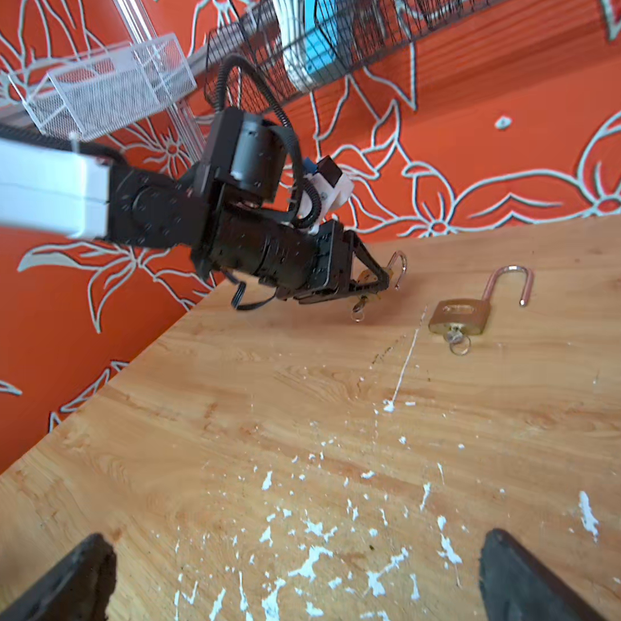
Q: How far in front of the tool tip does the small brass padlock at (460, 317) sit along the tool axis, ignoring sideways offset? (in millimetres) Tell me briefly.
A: Estimated 329 mm.
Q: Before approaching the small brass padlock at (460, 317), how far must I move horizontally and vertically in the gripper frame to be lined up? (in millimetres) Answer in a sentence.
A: The gripper should go 189 mm to the right and 95 mm down.
